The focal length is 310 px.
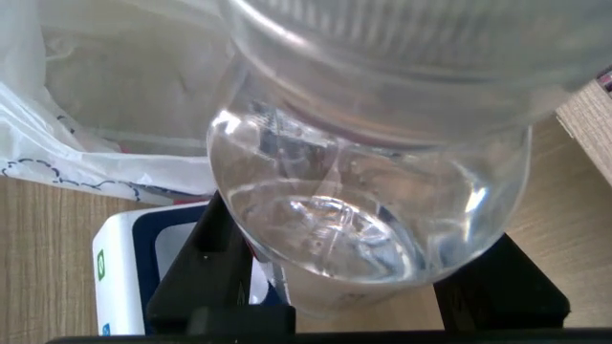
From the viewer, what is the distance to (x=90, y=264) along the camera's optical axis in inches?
8.88

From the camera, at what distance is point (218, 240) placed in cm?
9.7

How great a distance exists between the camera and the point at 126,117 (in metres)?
0.307

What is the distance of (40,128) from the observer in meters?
0.195

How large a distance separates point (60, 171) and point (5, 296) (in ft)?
0.278

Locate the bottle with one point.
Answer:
[373, 191]

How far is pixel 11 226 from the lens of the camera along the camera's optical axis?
0.211m

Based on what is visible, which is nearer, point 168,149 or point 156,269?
point 156,269

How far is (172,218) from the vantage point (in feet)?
0.777

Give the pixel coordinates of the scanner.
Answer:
(129, 277)

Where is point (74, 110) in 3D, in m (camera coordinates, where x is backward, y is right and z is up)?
(-0.274, -0.207, 0.054)

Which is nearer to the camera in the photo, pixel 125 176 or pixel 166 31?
pixel 125 176

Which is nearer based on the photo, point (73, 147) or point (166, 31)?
point (73, 147)

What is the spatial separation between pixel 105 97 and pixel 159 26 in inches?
3.59

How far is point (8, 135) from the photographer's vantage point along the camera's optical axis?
0.207m

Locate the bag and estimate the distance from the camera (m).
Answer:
(95, 114), 0.287 m

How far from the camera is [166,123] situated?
0.327 m

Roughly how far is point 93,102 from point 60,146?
0.338 feet

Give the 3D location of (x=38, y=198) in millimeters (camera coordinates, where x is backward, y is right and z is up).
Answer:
(-228, -198, -20)

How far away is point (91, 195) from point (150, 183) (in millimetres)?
59
